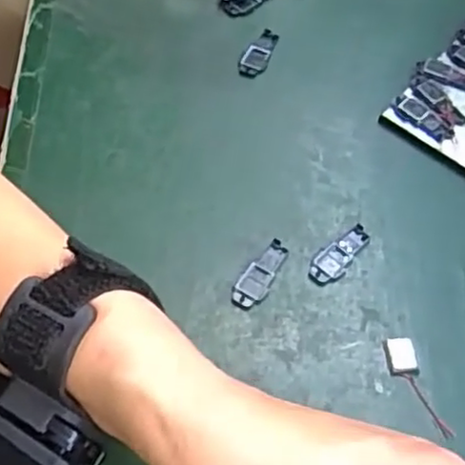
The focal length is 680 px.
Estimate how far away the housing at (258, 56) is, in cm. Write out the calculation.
Edge pixels: (274, 33), (243, 76)
Actual size ≈ 3.3 cm
Size in the image = √((274 − 243)² + (76 − 33)²) = 53 px
Distance = focal length × actual size / size in the image = 680 × 3.3 / 53 = 42.3 cm
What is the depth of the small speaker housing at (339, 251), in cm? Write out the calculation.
Edge pixels: (312, 281), (364, 229)
Actual size ≈ 3.7 cm
Size in the image = √((364 − 312)² + (281 − 229)²) = 74 px
Distance = focal length × actual size / size in the image = 680 × 3.7 / 74 = 34.0 cm
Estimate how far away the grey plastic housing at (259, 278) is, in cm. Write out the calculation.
Edge pixels: (285, 247), (236, 306)
Actual size ≈ 3.8 cm
Size in the image = √((285 − 236)² + (306 − 247)²) = 77 px
Distance = focal length × actual size / size in the image = 680 × 3.8 / 77 = 33.6 cm
